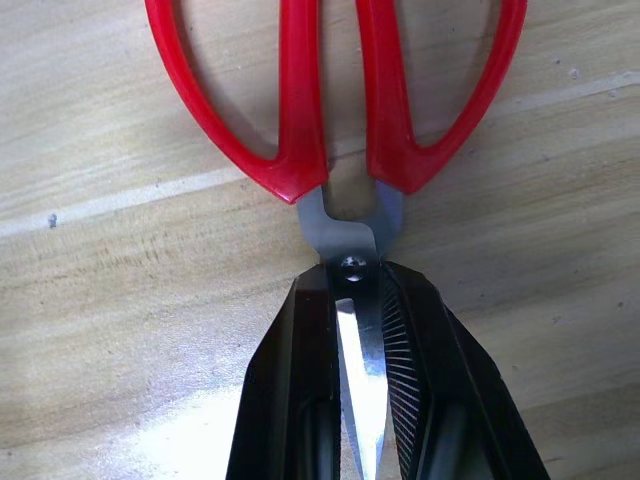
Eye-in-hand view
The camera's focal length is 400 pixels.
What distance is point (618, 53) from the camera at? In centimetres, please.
approximately 10.3 cm
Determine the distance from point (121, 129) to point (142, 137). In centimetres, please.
approximately 0.6 cm
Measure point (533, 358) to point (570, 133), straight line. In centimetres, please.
approximately 6.3 cm
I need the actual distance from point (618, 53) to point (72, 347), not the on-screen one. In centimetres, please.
approximately 17.0 cm
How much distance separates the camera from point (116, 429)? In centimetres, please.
approximately 11.2 cm
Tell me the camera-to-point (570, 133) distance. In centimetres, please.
approximately 10.5 cm
